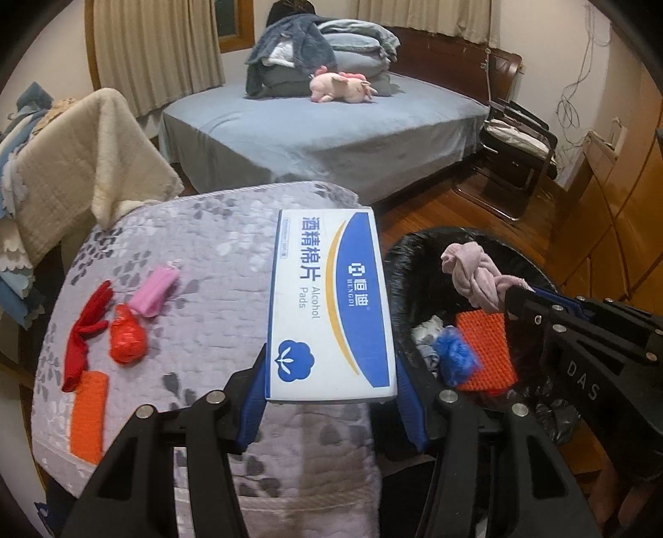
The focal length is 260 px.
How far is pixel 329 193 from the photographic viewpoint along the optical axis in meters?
0.43

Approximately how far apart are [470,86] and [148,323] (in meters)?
2.41

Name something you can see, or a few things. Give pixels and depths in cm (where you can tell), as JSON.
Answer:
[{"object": "metal-framed chair", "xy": [517, 145], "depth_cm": 88.3}, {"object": "pink pouch", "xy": [155, 289], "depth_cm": 27.2}, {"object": "red crumpled bag", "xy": [127, 341], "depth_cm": 22.3}, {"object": "bed", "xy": [331, 132], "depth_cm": 69.6}, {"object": "red cloth", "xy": [84, 326]}, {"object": "grey floral cushion", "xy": [206, 265], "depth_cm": 33.3}]

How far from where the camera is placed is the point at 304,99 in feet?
3.34

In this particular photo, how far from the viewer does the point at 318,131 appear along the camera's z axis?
2.280 feet

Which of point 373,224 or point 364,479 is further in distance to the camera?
point 364,479

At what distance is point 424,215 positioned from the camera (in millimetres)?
1178

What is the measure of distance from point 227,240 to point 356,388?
0.33 m

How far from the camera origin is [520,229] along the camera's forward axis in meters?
1.17

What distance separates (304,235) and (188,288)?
0.842ft

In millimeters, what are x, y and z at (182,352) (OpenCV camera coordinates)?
(-177, 83, 256)

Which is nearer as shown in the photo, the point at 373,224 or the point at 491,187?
the point at 373,224

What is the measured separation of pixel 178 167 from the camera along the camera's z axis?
1.53 m

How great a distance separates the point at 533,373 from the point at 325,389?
40.8cm

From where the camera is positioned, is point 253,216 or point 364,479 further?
point 253,216

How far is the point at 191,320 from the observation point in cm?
28.1

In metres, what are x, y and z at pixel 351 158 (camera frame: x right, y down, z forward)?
(0.065, -0.404, 0.756)

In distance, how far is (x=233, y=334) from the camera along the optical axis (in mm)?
274
